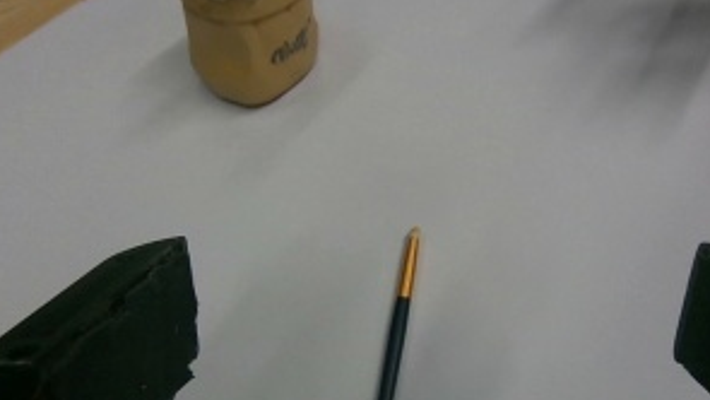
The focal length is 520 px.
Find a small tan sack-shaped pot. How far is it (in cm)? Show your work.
Position in the image: (251, 27)
Edges: (188, 30), (316, 30)
Span in the image = 316 − 188 = 128 px
Actual span ≈ 7.7 cm
Depth = focal length × actual span ÷ span in the image = 520 × 7.7 ÷ 128 = 31.3 cm
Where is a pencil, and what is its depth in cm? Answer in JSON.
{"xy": [407, 278], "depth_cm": 26.4}
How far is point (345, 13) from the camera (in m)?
0.391
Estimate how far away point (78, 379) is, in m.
0.062
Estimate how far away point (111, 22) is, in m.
0.378
